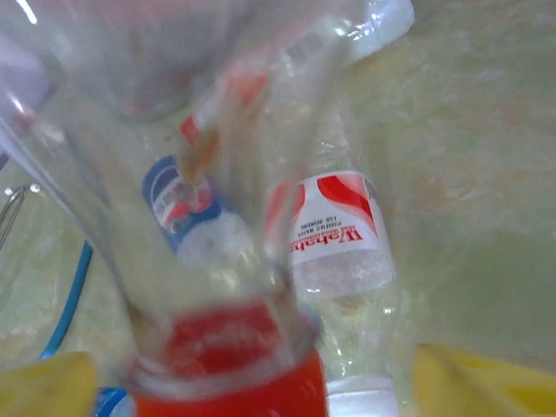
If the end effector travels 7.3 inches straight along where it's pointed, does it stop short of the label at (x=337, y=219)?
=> no
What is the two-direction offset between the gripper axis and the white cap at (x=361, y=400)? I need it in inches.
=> The alignment correction needed for the white cap at (x=361, y=400) in the tool frame is 1.9 inches to the right and 2.8 inches down.
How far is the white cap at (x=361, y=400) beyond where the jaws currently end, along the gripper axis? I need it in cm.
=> Depth-wise, along the approach, the white cap at (x=361, y=400) lies in front of the fingers by 4.8 centimetres.
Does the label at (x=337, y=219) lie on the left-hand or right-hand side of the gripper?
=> To grasp the label at (x=337, y=219), the jaws have to slide right.
